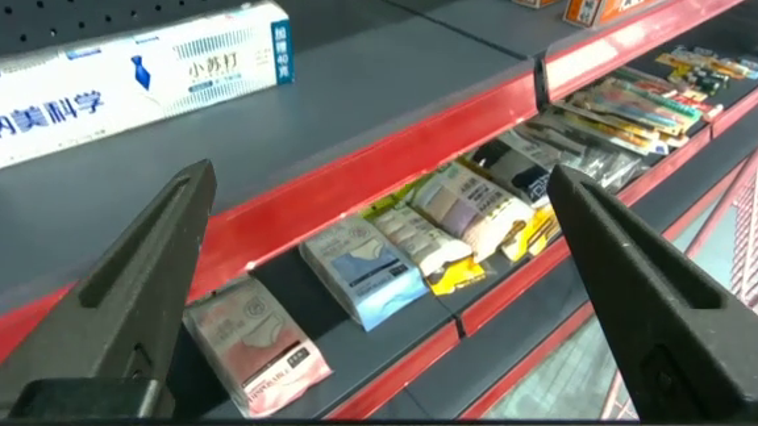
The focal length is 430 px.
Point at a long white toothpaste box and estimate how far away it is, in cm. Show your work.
Position in the image: (128, 86)
Endpoints: (105, 38), (124, 130)
Size in the image = √((124 − 105)² + (130 − 38)²) = 94 px
Real size ≈ 6.3 cm
Distance = focal length × real size / size in the image = 430 × 6.3 / 94 = 28.8 cm
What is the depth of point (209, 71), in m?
0.318
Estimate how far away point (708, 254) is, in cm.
141.5
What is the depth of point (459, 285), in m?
0.716
